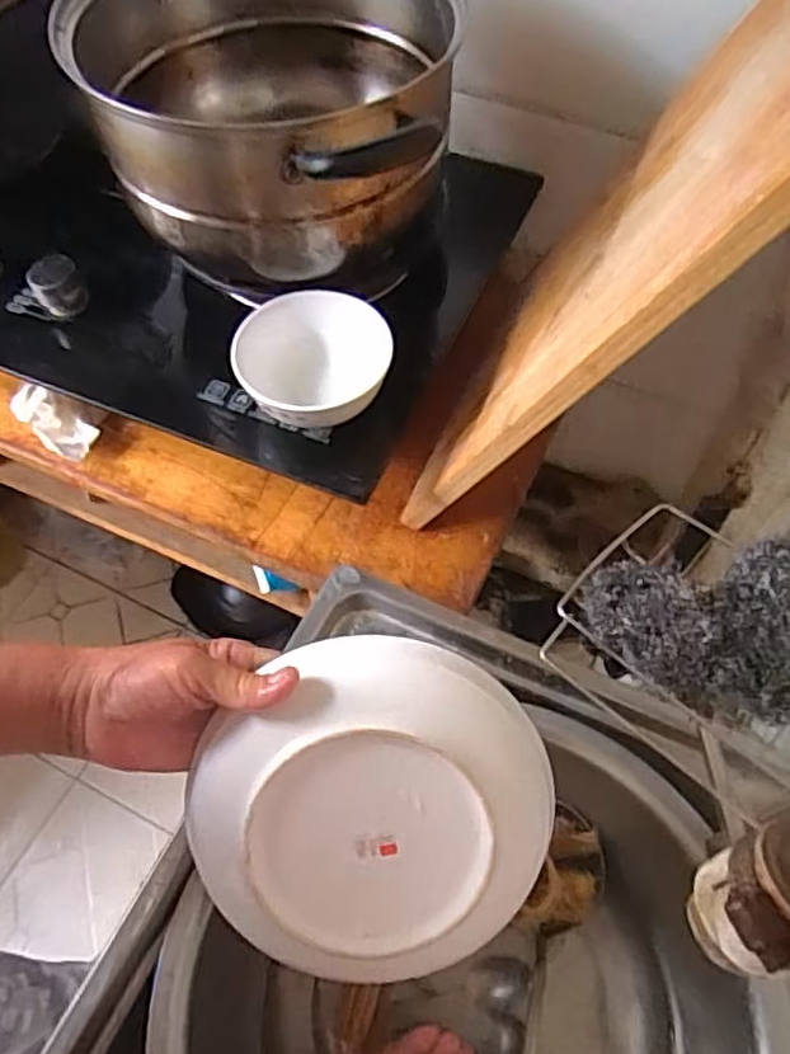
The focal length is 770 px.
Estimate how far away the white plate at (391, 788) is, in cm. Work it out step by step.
Opposite edges: (183, 815), (556, 815)
Actual span: about 19.6 cm
Apparent span = 556 - 183 = 373 px
Distance from the camera = focal length * actual span / apparent span = 770 * 19.6 / 373 = 40.5 cm
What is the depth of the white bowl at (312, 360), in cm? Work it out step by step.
Opposite edges: (230, 356), (394, 356)
Actual span: about 12.2 cm
Apparent span = 394 - 230 = 164 px
Distance from the camera = focal length * actual span / apparent span = 770 * 12.2 / 164 = 57.3 cm
